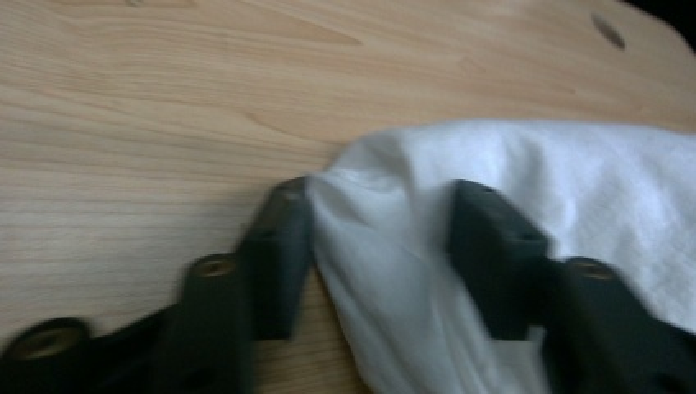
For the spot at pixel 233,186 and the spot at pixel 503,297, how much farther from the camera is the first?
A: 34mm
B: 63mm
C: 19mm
A
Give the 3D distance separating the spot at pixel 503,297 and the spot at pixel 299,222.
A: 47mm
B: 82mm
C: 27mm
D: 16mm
A
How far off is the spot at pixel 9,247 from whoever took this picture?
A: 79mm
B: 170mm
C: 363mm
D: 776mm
A
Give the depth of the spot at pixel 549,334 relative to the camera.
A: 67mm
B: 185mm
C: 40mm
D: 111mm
A
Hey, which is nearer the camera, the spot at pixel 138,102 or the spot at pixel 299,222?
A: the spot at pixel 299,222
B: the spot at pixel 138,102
A
